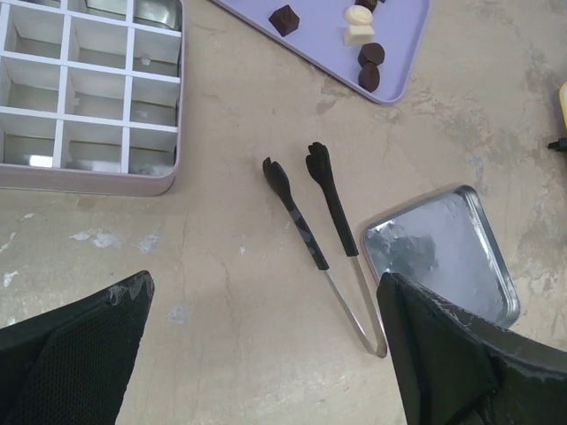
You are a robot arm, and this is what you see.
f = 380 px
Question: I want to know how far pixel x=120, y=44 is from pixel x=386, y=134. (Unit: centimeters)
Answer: 30.7 centimeters or so.

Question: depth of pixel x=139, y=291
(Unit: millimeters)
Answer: Pixel x=139, y=291 sits about 130 millimeters away.

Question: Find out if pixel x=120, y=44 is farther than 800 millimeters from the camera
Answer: no

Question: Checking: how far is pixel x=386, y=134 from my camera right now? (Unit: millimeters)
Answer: Its depth is about 470 millimeters.

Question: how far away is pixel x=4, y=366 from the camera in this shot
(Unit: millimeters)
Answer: It's about 68 millimeters away.

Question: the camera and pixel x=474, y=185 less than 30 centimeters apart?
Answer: no

